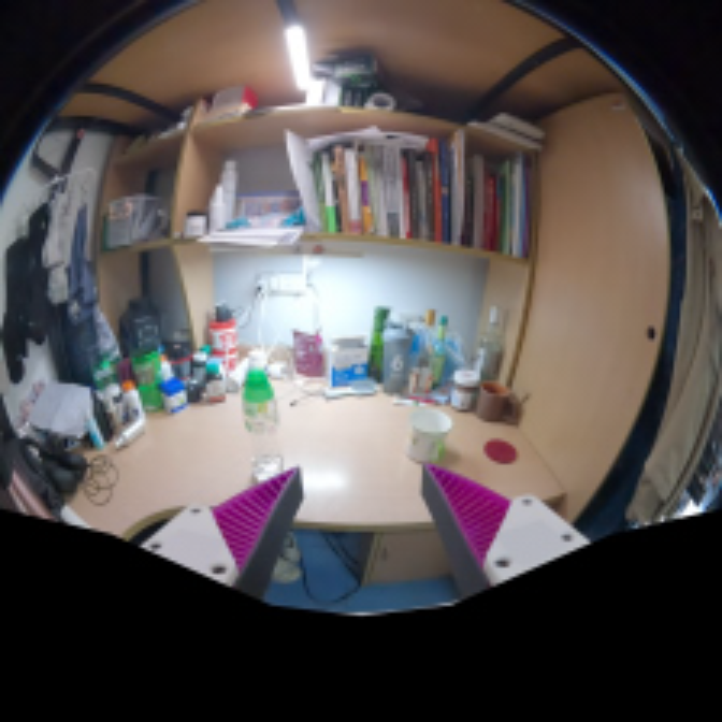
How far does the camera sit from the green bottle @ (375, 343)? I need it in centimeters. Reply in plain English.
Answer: The camera is separated from the green bottle @ (375, 343) by 90.7 cm.
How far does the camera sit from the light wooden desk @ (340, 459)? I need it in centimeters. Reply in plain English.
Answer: The camera is separated from the light wooden desk @ (340, 459) by 58.8 cm.
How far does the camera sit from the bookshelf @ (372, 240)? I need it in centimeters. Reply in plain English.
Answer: The camera is separated from the bookshelf @ (372, 240) by 62.7 cm.
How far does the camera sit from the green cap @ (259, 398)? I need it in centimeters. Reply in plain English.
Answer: The camera is separated from the green cap @ (259, 398) by 43.1 cm.
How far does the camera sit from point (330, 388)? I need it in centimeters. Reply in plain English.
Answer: The camera is separated from point (330, 388) by 86.9 cm.
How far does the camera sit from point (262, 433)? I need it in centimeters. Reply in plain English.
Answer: The camera is separated from point (262, 433) by 44.4 cm.
